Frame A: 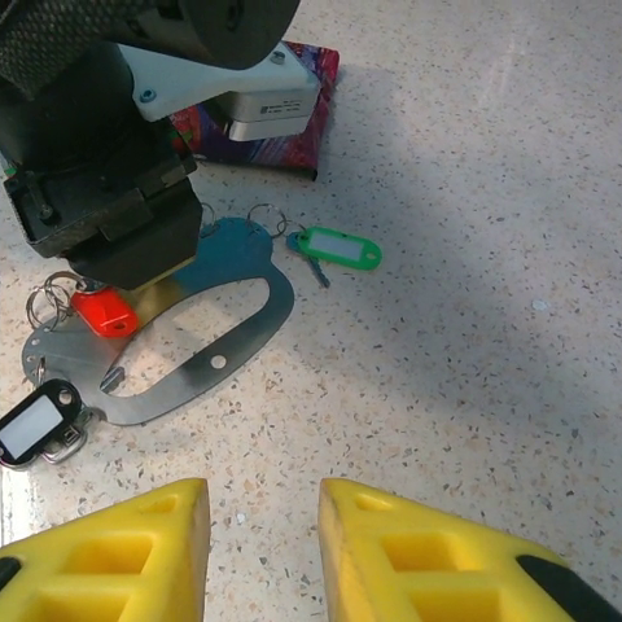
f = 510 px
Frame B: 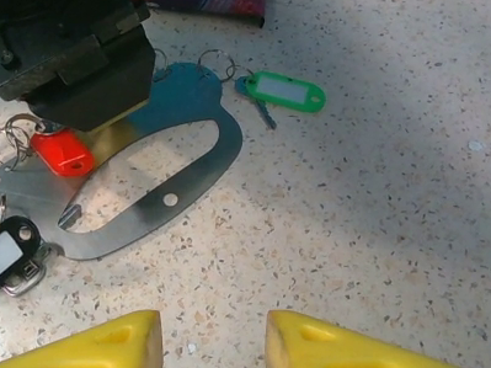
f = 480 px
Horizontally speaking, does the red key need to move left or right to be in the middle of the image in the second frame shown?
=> Right
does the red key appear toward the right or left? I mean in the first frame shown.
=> Left
